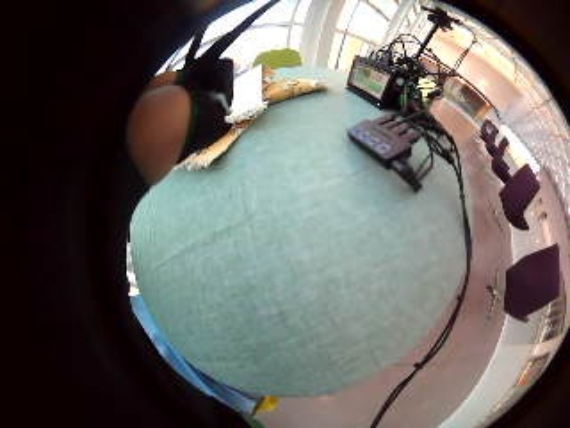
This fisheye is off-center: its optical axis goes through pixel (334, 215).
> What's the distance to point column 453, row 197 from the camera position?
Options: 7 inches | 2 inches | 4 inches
7 inches
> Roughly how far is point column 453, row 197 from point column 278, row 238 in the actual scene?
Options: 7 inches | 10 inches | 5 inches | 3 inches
10 inches
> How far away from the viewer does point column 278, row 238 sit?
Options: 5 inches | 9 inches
5 inches
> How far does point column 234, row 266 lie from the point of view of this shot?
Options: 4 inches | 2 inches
4 inches
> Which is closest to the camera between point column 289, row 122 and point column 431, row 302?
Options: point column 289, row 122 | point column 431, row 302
point column 431, row 302
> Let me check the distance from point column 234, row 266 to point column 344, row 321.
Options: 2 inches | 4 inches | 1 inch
4 inches
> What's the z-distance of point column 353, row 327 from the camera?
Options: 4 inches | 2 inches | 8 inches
4 inches
